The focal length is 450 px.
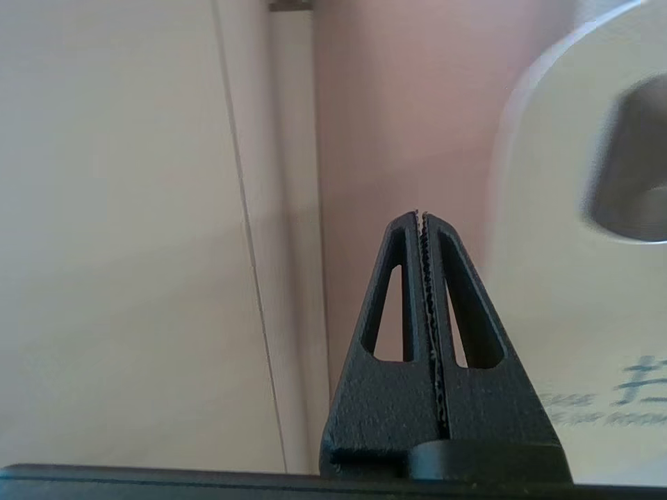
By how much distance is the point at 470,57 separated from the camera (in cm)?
29.2

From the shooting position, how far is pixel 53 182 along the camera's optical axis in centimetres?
37.6

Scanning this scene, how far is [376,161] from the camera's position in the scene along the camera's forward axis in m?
0.44

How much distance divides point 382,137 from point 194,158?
174 millimetres

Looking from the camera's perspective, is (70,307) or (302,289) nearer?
(70,307)

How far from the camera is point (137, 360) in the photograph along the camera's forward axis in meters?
0.49

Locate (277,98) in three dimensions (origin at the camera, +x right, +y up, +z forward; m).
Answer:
(-0.057, 0.157, 0.472)

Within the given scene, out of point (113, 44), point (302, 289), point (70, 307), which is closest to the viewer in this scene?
point (113, 44)

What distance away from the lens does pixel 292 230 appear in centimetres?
56.0

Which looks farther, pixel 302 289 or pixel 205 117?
pixel 302 289

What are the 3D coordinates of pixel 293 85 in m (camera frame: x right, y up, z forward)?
(-0.042, 0.178, 0.492)

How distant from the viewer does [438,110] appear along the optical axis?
33.6cm

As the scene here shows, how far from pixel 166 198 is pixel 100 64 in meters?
0.12

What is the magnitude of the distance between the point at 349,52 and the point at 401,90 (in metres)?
0.08

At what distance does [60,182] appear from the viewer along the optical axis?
378 mm

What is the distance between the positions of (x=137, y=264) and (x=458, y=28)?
347 millimetres

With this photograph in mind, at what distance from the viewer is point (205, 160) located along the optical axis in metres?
0.43

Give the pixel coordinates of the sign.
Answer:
[624,291]
